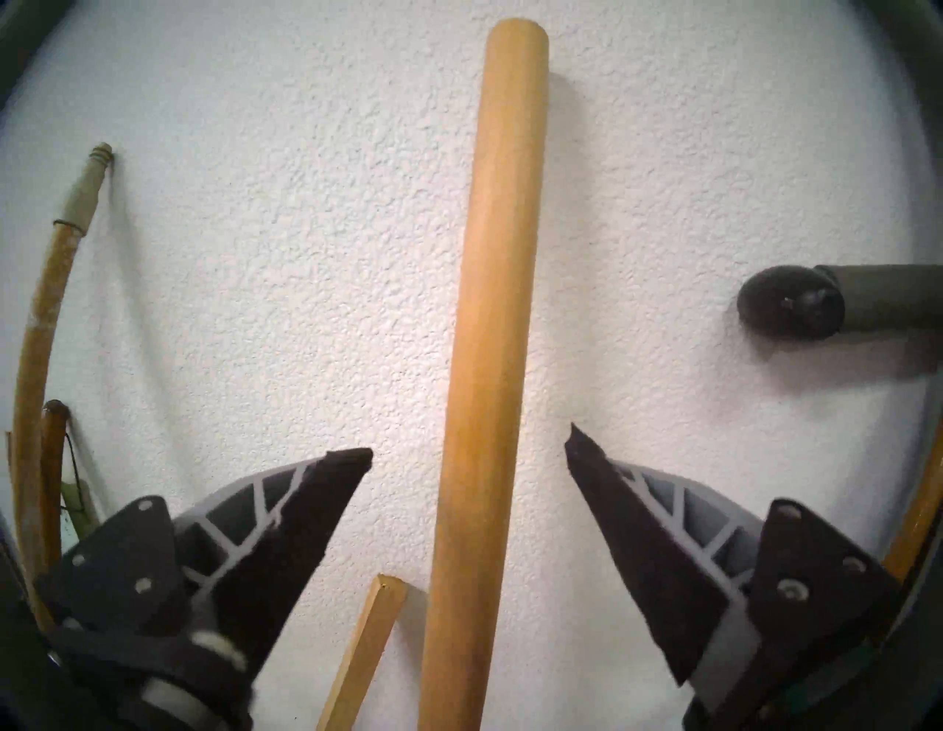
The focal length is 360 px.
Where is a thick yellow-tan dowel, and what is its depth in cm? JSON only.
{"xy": [505, 203], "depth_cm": 13.4}
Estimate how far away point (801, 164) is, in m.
0.151
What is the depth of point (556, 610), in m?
0.224
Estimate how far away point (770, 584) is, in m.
0.047
